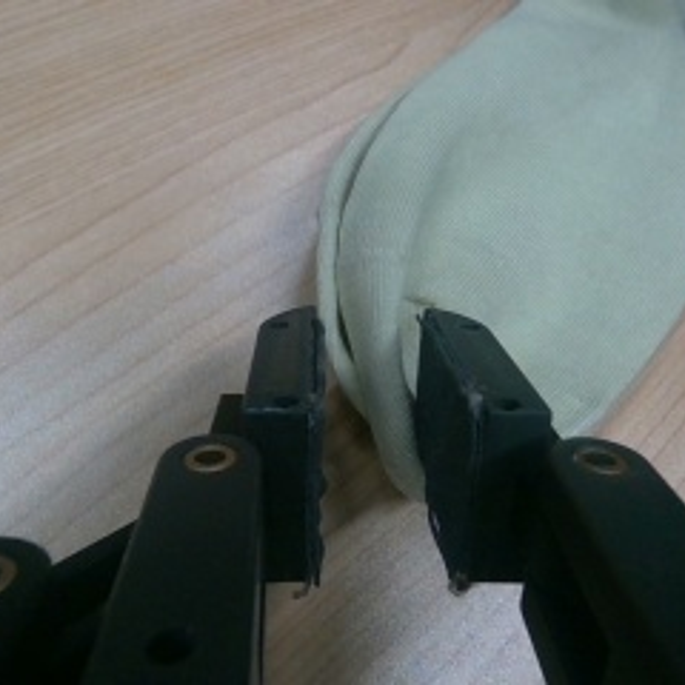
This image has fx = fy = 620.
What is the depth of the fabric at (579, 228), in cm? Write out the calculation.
Physical size ~ 7.1 cm
Edge pixels: (414, 90), (681, 313)
Apparent size = sqrt((681 - 414)**2 + (313 - 90)**2) = 348 px
Distance = focal length * physical size / apparent size = 620 * 7.1 / 348 = 12.6 cm
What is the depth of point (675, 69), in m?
0.161
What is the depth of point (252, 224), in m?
0.134
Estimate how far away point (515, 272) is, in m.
0.116
